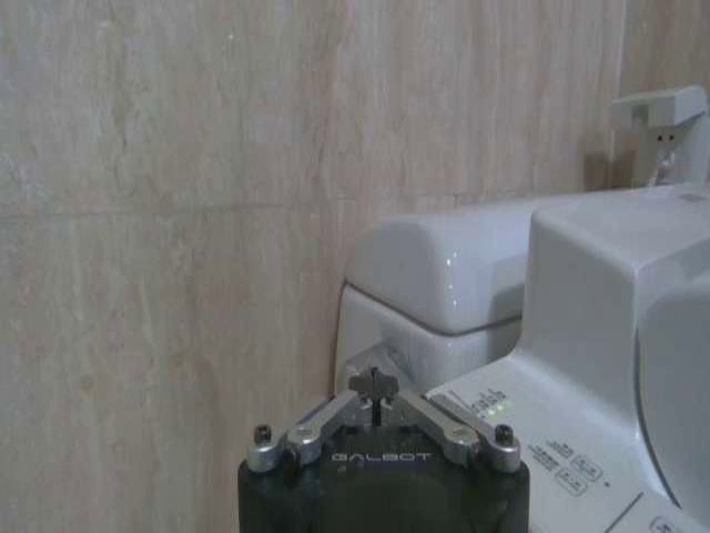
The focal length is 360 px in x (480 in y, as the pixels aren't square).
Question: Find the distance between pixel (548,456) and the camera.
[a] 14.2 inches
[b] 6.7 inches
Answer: b

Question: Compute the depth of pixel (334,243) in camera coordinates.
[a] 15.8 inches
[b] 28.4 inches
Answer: a

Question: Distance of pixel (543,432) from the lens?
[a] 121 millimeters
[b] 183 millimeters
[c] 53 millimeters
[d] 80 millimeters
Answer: b

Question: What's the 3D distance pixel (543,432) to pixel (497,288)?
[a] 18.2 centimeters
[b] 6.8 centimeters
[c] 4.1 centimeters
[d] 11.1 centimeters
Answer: d

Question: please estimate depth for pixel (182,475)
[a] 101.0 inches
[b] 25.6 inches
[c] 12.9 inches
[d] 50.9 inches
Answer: c

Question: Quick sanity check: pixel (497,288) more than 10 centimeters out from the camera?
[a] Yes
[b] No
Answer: a

